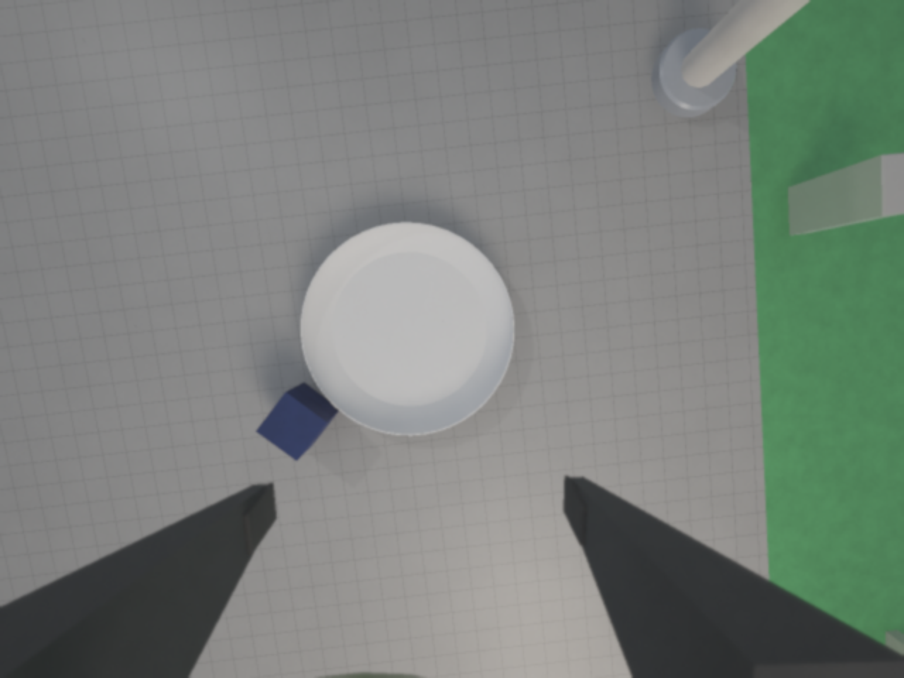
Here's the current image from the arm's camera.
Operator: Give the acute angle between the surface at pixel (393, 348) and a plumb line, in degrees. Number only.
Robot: 90
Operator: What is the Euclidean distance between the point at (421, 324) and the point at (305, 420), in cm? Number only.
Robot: 17
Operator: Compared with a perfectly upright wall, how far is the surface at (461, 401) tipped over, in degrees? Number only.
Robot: 60
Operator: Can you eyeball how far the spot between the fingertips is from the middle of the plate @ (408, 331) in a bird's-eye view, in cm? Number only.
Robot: 5
